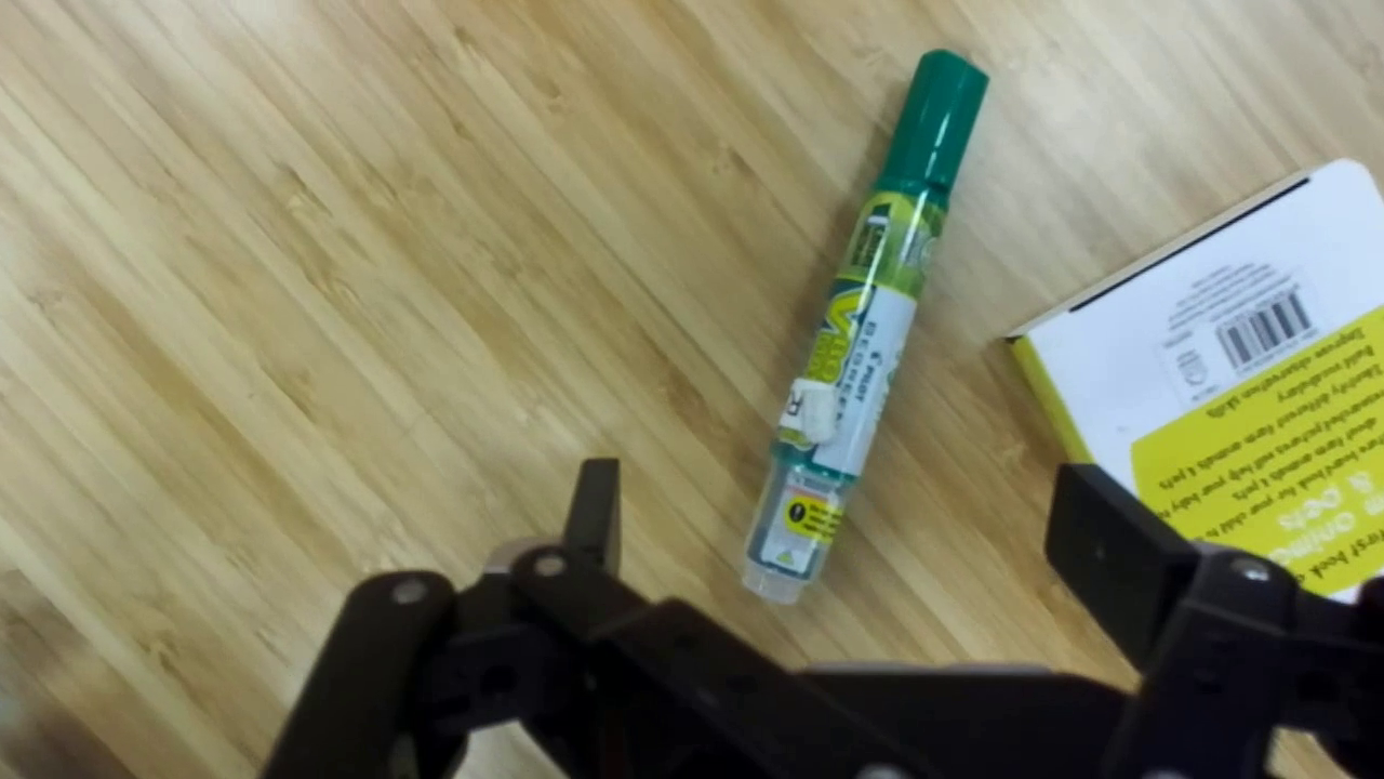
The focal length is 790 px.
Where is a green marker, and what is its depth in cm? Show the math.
Position in the image: (865, 324)
Edge pixels: (767, 598), (955, 55)
Size in the image = √((955 − 767)² + (598 − 55)²) = 575 px
True size ≈ 13.2 cm
Distance from the camera = focal length × true size / size in the image = 790 × 13.2 / 575 = 18.1 cm
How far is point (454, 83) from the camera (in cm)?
19.5
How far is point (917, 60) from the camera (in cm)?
19.9
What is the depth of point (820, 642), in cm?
20.4
